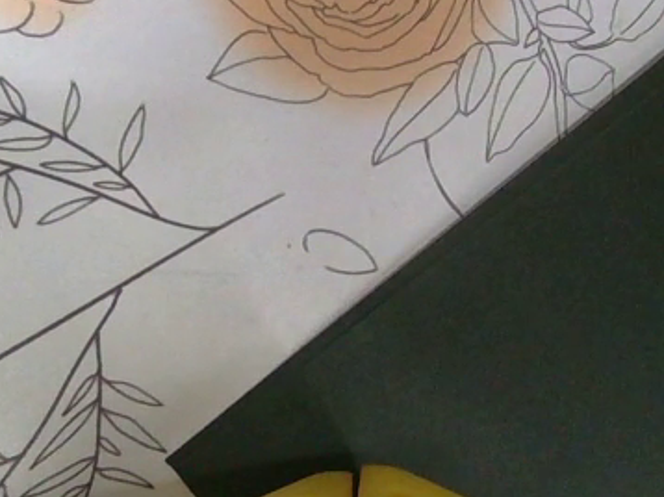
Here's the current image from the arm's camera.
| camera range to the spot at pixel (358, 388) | 9.7 centimetres. |
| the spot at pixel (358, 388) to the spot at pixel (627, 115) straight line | 5.8 centimetres. |
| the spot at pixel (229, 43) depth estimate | 9.7 centimetres. |
